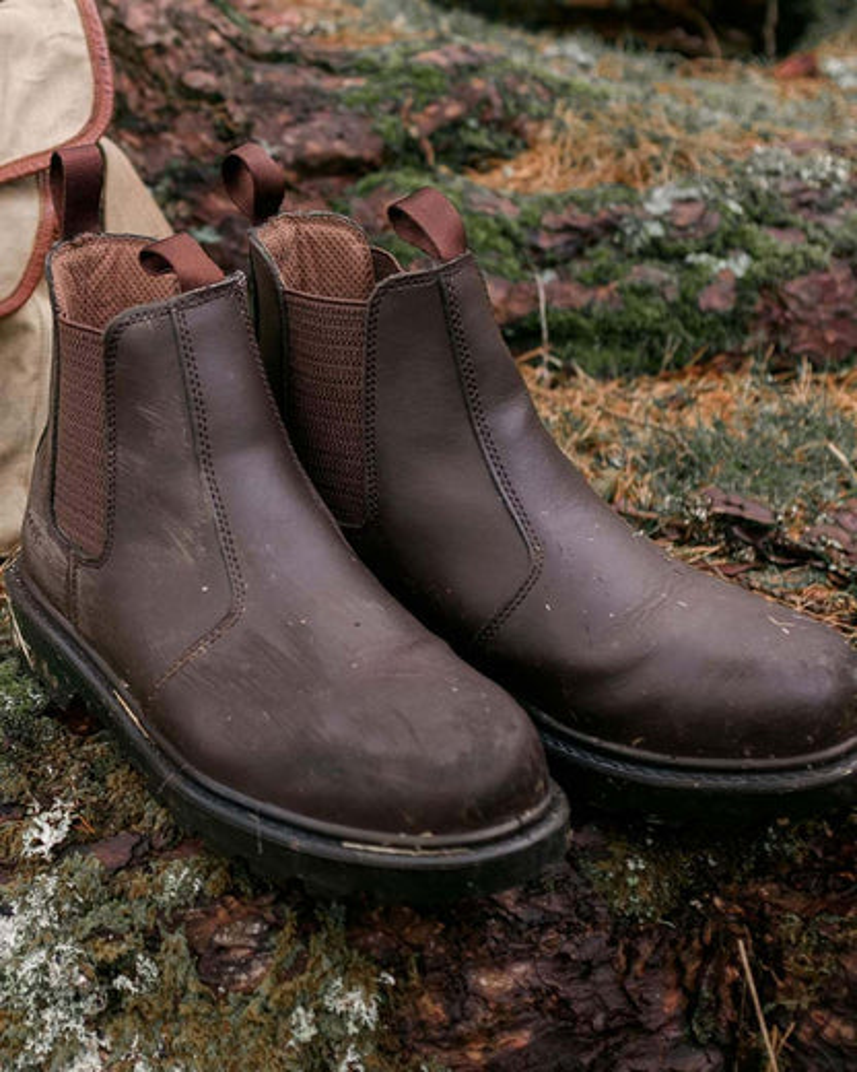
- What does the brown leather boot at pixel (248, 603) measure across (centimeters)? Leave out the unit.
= 10.7
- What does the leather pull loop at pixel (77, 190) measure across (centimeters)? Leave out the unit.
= 1.8
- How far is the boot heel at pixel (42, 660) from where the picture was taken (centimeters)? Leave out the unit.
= 63.7
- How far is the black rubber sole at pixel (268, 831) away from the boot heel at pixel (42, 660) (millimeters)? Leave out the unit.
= 148
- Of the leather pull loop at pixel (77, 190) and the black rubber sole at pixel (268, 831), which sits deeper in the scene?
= leather pull loop
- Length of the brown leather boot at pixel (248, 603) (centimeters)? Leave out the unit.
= 27.6
